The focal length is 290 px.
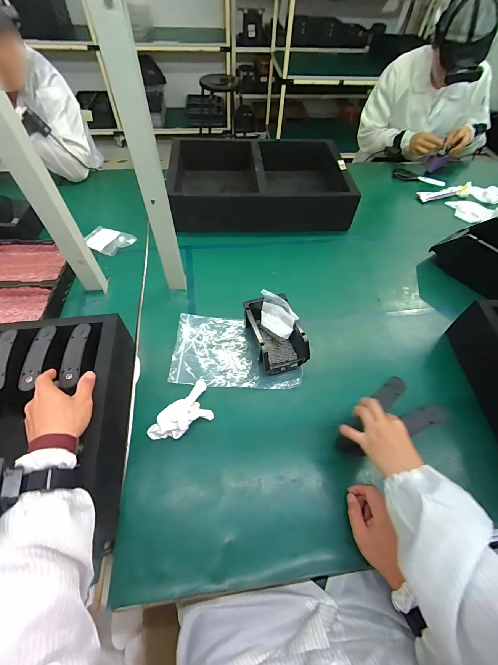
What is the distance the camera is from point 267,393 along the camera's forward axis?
0.603 meters

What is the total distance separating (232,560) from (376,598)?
0.228 m

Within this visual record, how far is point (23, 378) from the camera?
47.4 cm

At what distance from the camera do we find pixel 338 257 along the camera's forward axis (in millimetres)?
913

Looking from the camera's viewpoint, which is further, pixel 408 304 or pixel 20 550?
pixel 408 304

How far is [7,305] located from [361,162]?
1695mm

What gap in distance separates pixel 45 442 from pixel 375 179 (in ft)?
5.418

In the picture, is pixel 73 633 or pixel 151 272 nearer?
pixel 73 633

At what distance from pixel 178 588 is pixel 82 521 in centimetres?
20.8

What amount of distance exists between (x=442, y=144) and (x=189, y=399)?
5.310ft

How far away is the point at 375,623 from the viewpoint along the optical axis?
419 millimetres

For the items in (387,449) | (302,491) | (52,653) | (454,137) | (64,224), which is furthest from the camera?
(454,137)

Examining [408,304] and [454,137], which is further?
[454,137]

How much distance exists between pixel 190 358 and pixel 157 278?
276 mm

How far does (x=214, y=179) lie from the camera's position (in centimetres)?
105.0

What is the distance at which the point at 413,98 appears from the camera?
128.4cm

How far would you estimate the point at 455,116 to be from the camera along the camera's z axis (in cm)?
143.5

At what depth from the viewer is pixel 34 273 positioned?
788mm

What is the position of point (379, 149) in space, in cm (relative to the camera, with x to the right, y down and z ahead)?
(64.6, -90.2, 143.2)

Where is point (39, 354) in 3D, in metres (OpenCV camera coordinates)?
(-0.361, 0.037, 0.501)

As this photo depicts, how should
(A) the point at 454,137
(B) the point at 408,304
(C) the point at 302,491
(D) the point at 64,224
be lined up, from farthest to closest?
(A) the point at 454,137 → (B) the point at 408,304 → (D) the point at 64,224 → (C) the point at 302,491

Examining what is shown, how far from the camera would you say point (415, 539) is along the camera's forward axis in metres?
0.307

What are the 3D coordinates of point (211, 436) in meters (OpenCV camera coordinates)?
(-0.071, 0.197, 0.553)
